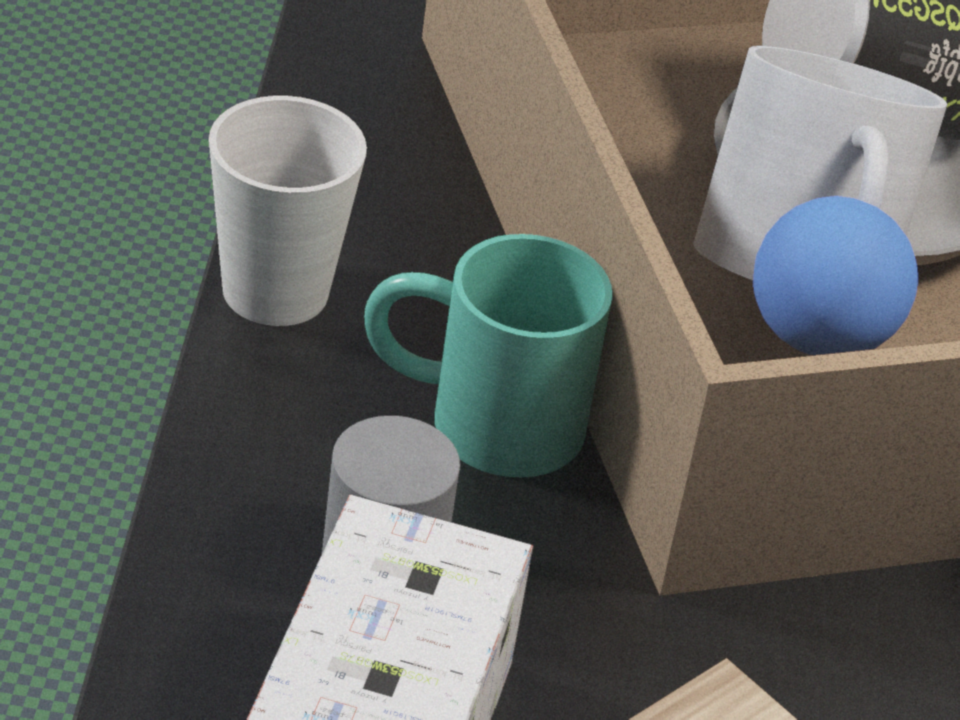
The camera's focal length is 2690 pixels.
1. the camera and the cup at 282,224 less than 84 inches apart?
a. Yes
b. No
a. Yes
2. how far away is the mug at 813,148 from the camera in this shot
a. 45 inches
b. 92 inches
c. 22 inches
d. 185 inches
a. 45 inches
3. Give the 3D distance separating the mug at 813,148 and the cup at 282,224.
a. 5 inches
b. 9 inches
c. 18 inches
b. 9 inches
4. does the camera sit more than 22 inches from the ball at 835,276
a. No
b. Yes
b. Yes
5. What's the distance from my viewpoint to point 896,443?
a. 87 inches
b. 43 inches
b. 43 inches
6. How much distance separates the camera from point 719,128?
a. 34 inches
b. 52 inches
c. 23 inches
b. 52 inches
